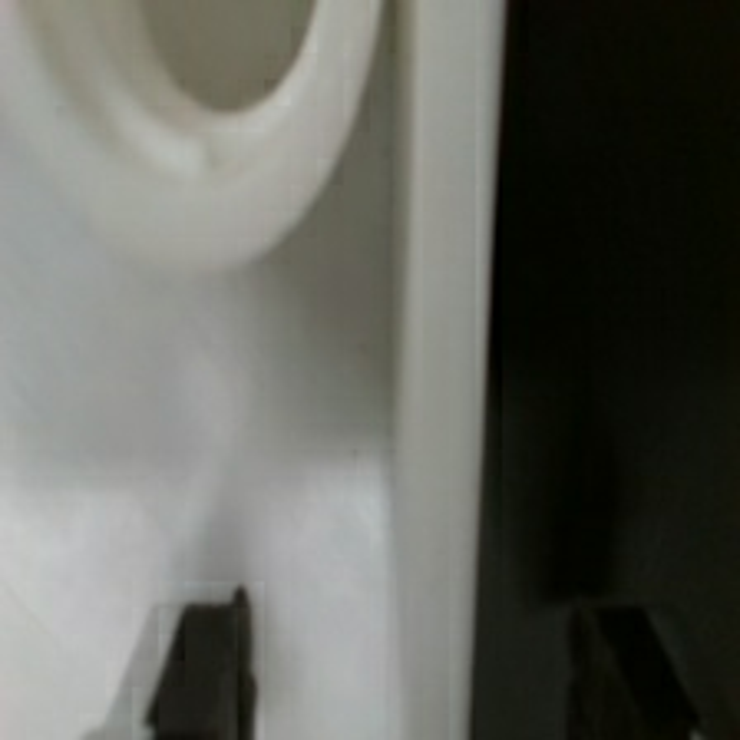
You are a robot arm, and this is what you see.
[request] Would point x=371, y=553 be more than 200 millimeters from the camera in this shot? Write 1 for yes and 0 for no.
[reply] 0
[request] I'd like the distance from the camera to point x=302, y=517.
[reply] 83 millimeters.
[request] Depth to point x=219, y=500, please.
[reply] 82 millimeters.
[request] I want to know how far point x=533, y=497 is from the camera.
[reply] 86 millimeters.
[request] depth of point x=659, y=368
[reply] 81 millimeters.
